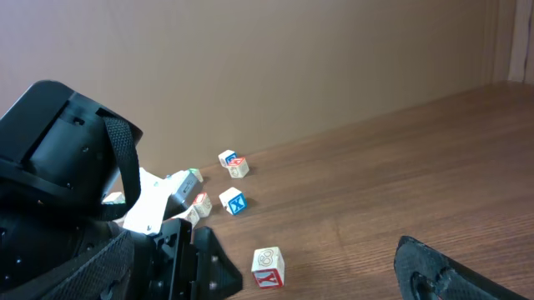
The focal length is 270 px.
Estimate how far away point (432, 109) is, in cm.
57.4
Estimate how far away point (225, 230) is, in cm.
41.2
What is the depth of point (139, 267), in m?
0.19
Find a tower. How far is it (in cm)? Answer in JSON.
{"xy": [269, 267], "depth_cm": 28.3}
